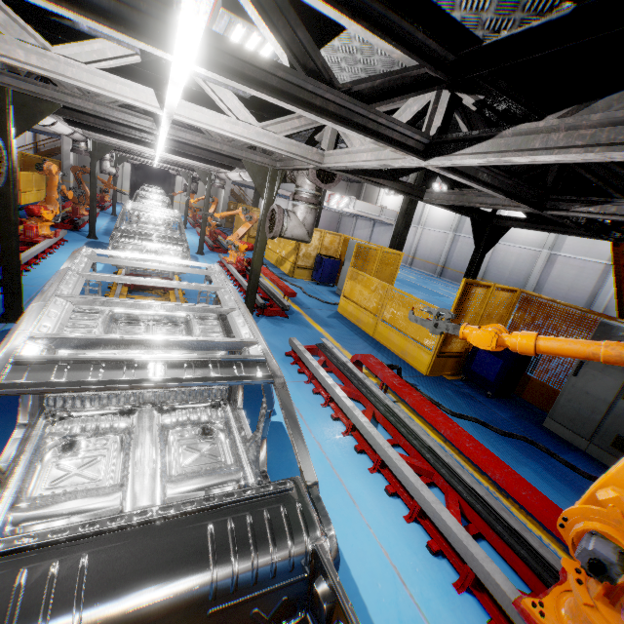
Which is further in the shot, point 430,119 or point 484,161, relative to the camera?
point 430,119

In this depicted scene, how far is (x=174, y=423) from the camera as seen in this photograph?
325cm

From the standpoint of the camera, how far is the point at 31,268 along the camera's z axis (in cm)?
750

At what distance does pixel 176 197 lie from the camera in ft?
91.2

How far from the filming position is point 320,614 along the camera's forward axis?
1.48 metres

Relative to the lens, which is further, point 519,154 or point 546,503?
point 546,503

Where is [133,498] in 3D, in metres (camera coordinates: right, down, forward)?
(-1.34, 1.40, 2.33)

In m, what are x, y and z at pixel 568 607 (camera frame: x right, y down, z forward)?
(1.86, 2.14, 2.26)

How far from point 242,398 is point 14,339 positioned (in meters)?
2.16

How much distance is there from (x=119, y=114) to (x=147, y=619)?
602 centimetres

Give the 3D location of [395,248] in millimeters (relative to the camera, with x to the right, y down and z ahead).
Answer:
(3248, -2488, 12156)

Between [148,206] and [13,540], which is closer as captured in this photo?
[13,540]

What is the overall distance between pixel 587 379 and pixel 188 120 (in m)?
7.26

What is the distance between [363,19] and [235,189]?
38.6 m

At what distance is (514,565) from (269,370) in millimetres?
3137

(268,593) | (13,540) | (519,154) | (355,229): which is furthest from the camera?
(355,229)

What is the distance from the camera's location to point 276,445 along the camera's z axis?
385 centimetres

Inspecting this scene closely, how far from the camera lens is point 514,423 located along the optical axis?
578 cm

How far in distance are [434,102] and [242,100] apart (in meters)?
3.63

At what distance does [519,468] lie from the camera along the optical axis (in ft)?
14.9

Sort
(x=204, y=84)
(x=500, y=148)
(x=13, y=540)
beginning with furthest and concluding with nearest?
1. (x=204, y=84)
2. (x=500, y=148)
3. (x=13, y=540)

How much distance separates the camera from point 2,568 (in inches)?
43.9

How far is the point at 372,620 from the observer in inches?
92.7
